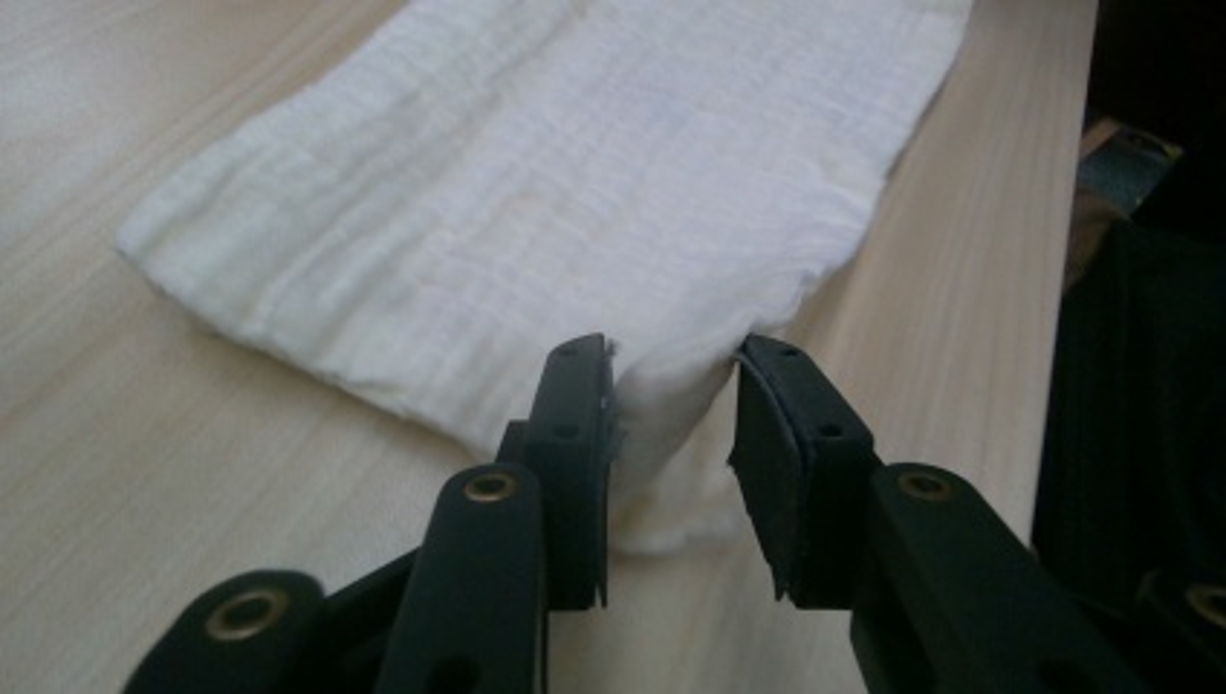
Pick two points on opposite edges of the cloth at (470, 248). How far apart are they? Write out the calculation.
Actual size ≈ 17.7 cm
Edges: (122, 248), (854, 248)
Size in pixels = 854 - 122 = 732 px
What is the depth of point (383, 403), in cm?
13.2
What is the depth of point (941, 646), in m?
0.053
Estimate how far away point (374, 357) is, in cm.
13.7
